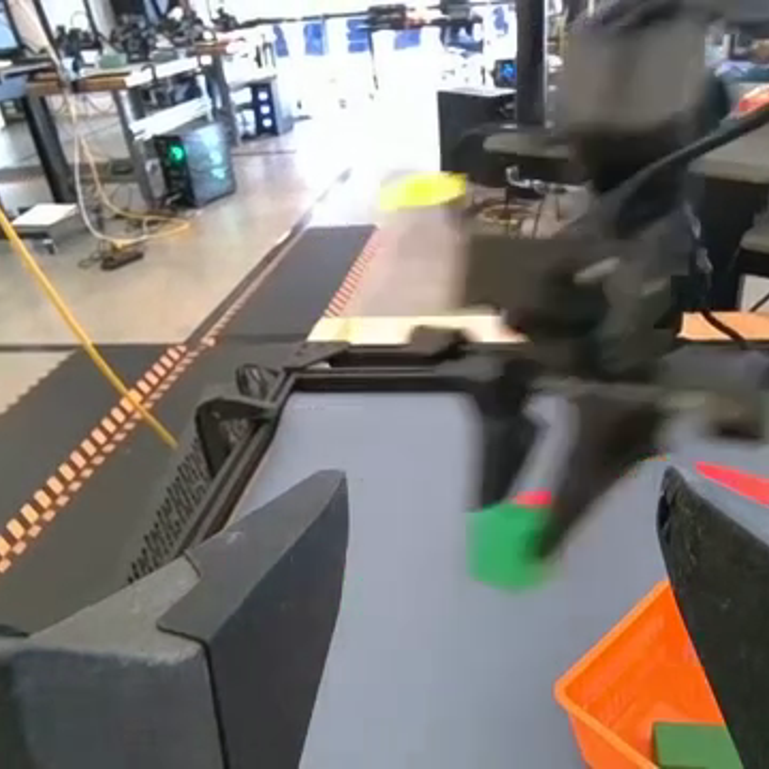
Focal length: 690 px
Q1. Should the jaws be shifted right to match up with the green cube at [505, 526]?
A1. Yes.

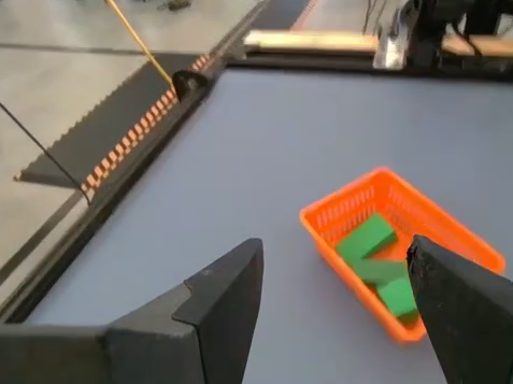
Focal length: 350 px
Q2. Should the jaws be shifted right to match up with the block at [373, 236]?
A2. Yes.

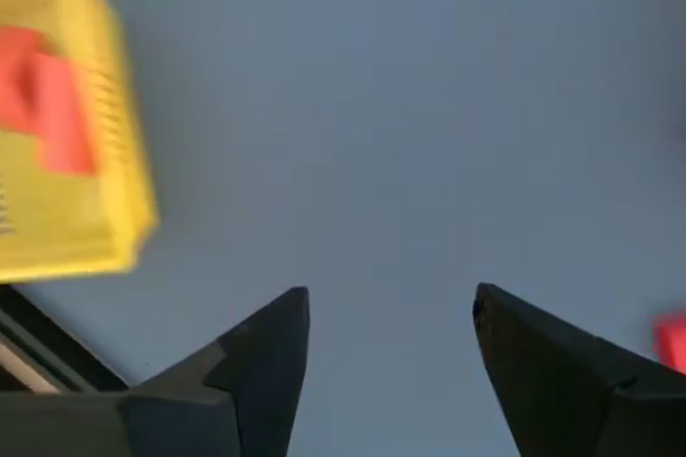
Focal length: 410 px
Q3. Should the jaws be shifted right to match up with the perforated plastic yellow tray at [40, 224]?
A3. No.

